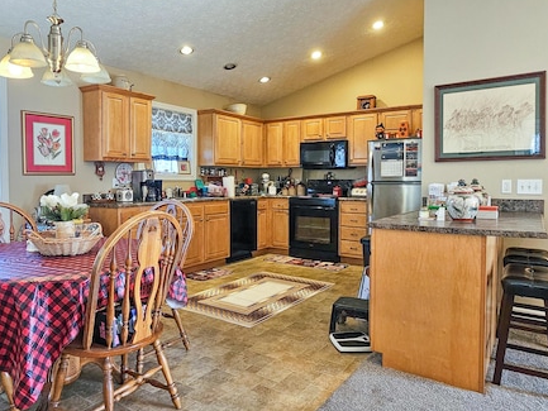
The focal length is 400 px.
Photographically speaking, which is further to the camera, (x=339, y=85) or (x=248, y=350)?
(x=339, y=85)

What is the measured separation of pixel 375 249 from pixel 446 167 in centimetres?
142

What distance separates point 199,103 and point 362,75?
2.48 meters

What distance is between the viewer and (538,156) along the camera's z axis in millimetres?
3092

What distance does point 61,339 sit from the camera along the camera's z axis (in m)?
1.68

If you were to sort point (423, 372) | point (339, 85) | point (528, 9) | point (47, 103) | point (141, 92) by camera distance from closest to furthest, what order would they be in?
point (423, 372) < point (528, 9) < point (47, 103) < point (141, 92) < point (339, 85)

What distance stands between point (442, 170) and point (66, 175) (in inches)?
146

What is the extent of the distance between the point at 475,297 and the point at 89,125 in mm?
3947

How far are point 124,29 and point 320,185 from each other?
356 centimetres

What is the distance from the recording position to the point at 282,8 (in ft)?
13.3

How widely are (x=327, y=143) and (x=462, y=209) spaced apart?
359 cm

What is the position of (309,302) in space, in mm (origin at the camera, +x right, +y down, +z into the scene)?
(325, 899, 3782)

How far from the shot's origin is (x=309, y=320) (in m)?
3.31

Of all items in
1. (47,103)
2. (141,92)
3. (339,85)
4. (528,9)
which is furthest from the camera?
(339,85)

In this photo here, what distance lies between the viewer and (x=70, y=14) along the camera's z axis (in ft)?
11.3

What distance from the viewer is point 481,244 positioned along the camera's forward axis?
2.14 meters

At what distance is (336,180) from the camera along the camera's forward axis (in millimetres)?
6193

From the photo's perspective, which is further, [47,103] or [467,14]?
[47,103]

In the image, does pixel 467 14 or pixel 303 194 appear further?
pixel 303 194

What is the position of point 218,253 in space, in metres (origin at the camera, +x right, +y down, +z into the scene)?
(-0.74, 0.63, 5.33)

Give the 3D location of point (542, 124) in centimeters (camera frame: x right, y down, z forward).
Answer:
(202, -62, 306)

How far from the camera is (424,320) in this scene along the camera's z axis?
234 centimetres

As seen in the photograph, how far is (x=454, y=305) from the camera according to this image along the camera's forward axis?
7.35 feet
